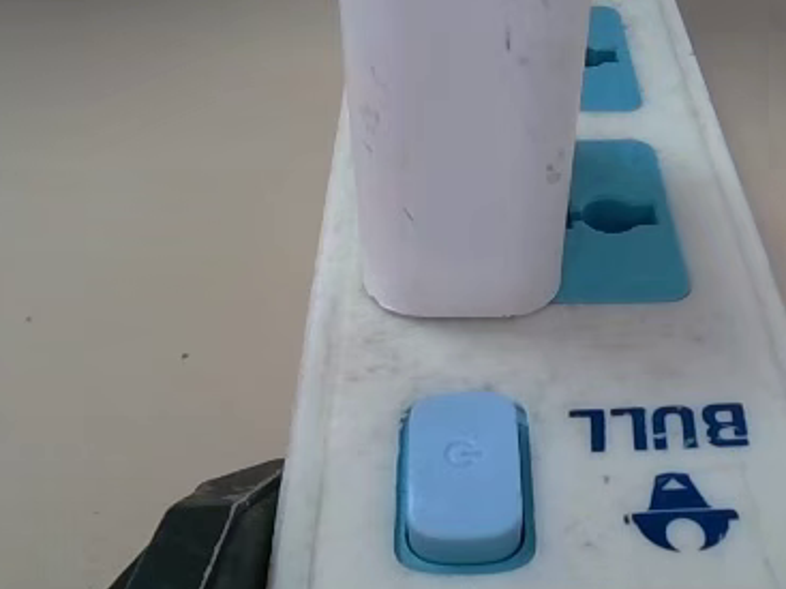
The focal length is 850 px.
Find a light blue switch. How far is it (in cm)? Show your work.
Pixel: (463, 480)
Edges: (402, 482), (522, 475)
Apparent size = sqrt((522 - 402)**2 + (482 - 475)**2) = 120 px
Actual size ~ 1.1 cm
Depth = focal length * actual size / apparent size = 850 * 1.1 / 120 = 7.8 cm
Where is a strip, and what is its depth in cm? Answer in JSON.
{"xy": [709, 581], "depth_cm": 7.4}
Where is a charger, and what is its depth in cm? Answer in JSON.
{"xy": [455, 88], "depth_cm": 7.5}
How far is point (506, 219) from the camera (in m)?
0.09
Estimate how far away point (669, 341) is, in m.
0.09
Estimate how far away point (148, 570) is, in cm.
7.0
